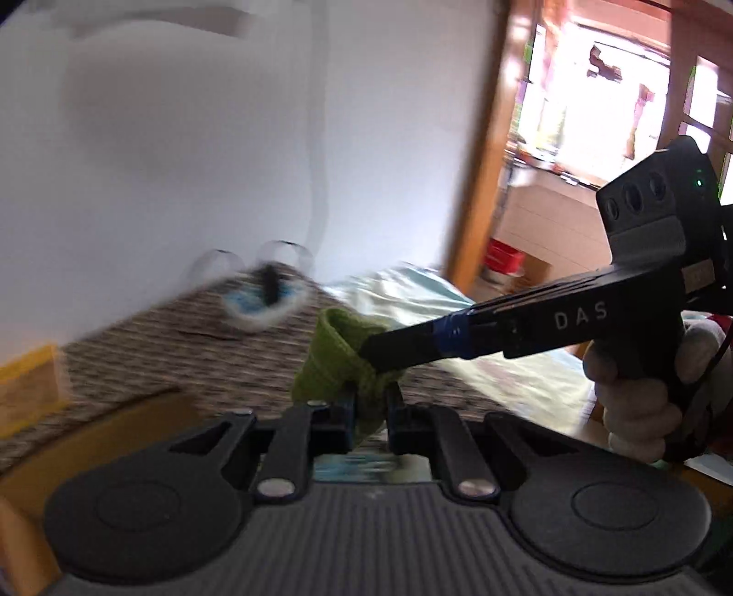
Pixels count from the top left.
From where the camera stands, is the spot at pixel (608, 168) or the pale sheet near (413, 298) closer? The pale sheet near (413, 298)
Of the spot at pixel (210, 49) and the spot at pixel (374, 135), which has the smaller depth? The spot at pixel (210, 49)
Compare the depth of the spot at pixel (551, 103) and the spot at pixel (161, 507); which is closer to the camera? The spot at pixel (161, 507)
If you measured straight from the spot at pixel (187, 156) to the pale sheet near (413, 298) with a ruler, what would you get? About 70.9 cm
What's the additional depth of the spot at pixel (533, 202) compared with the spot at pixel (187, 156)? About 179.9 cm
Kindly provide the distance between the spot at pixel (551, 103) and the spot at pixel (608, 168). About 65.2 cm
